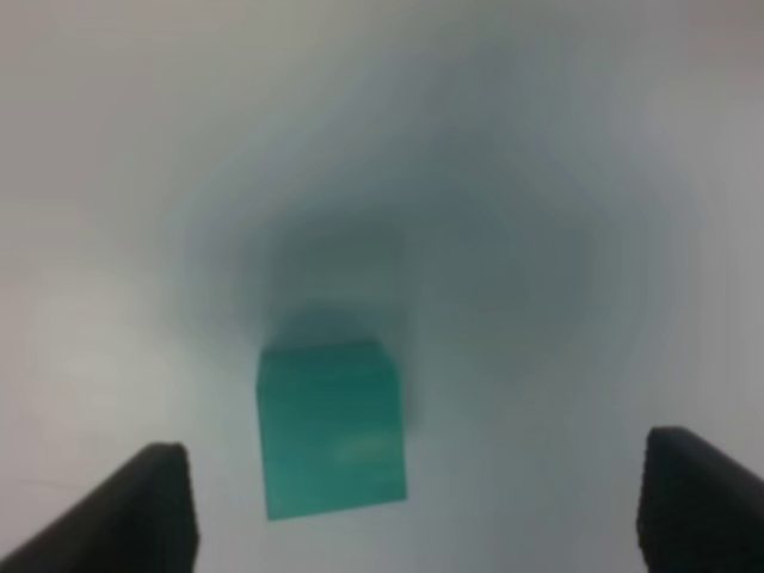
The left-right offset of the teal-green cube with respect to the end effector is 16 millimetres left.
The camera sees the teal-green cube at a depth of 198 millimetres.
